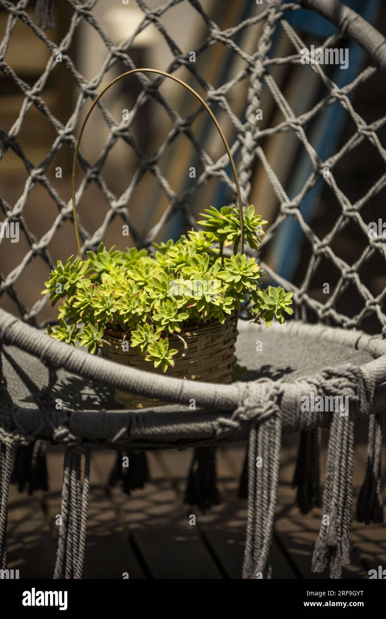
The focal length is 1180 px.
1. Compute the depth of the wicker basket at column 198, row 341 in camera coordinates.
A. 220 centimetres
B. 134 centimetres
B
2. Compute the depth of the black tassel at column 308, row 471 in camera coordinates.
A. 267 centimetres
B. 159 centimetres
B
3. Compute the depth of the gray tassel at column 262, row 494 in camera coordinates.
A. 129 centimetres
B. 189 centimetres
A
4. Figure out the length of the wicker basket at column 198, row 341.
A. 38 centimetres
B. 15 centimetres
C. 24 centimetres
D. 10 centimetres
A
5. Would you mind estimating how wide the gray tassel at column 262, row 494 is?
3 centimetres.
